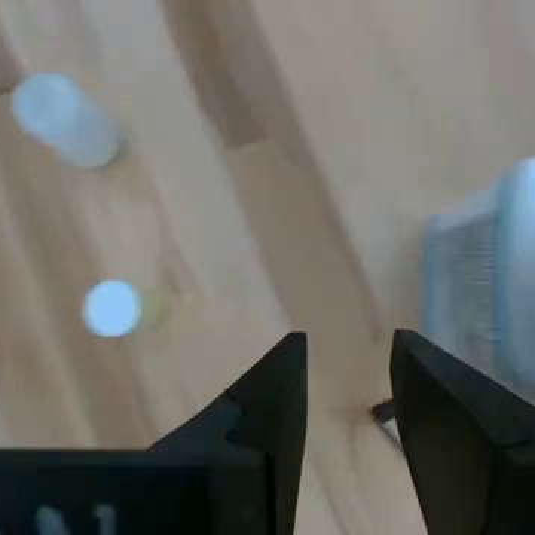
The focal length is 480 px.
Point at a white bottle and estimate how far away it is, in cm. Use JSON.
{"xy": [58, 116], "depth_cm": 23.4}
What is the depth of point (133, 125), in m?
0.298
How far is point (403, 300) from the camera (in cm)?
29.8
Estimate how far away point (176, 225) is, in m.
0.294
